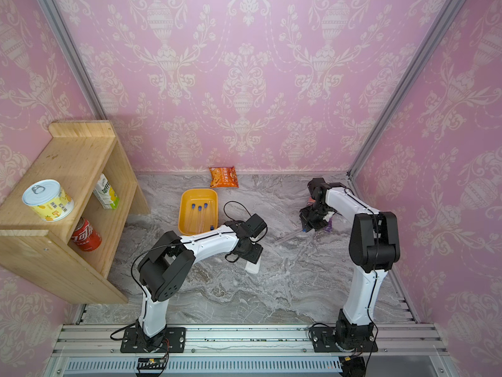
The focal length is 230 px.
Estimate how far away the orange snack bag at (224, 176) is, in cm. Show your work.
Physical size ~ 13.9 cm
Endpoints: (210, 177), (237, 176)
Apparent size = sqrt((237 - 210)**2 + (177 - 176)**2) = 27 px
Distance from the camera = focal length * physical size / apparent size = 230 * 13.9 / 27 = 118.4 cm
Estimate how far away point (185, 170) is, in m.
1.26
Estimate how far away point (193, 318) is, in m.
0.80
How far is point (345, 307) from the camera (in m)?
0.67
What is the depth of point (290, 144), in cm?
112.2
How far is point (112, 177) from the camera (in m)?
0.88
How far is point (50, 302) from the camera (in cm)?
72.5
